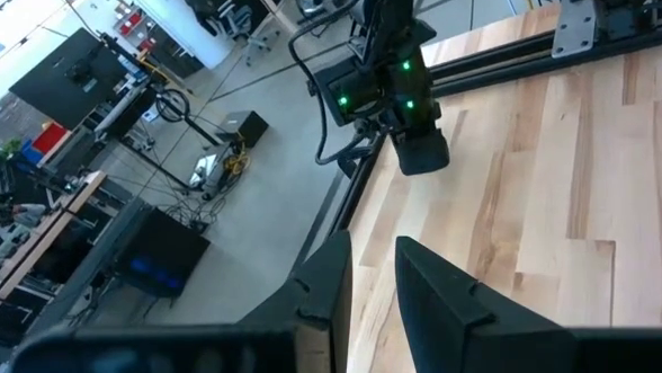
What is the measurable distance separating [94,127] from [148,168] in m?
1.476

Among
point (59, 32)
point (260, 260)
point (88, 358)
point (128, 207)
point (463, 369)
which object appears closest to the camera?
point (88, 358)

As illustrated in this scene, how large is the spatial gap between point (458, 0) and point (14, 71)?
16.108 feet

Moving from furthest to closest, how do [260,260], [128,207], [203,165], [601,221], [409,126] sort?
[203,165], [128,207], [260,260], [409,126], [601,221]

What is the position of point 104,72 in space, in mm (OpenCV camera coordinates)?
(-1619, -812, 2627)

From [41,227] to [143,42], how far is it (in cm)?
374.9

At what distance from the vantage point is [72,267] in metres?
2.585

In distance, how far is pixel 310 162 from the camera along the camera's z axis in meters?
2.556

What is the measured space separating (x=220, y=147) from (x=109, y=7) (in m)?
3.187

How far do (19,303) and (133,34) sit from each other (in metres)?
4.161

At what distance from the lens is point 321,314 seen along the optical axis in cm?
6.2

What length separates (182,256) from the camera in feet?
8.637

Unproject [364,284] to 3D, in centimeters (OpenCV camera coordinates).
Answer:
(4.7, 13.7, 50.9)

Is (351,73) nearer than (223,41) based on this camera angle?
Yes

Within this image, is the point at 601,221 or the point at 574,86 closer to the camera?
the point at 601,221

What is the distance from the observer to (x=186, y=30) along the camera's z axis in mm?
5211

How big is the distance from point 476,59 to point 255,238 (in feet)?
6.656

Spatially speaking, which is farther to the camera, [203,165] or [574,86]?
[203,165]

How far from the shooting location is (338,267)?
0.083 m

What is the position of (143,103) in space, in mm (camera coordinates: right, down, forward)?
(-1434, -638, 2817)

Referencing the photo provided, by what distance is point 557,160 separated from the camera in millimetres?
434

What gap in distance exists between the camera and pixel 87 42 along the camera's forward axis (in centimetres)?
256.2

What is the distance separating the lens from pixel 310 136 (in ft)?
9.135
